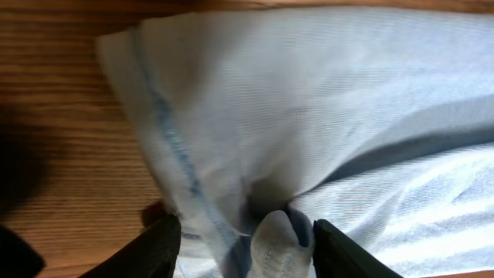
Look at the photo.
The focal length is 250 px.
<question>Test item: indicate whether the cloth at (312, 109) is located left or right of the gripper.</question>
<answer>right</answer>
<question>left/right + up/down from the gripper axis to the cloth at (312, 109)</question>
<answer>right: 27 mm / up: 38 mm</answer>
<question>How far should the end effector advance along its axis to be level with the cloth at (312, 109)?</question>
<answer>27 mm</answer>
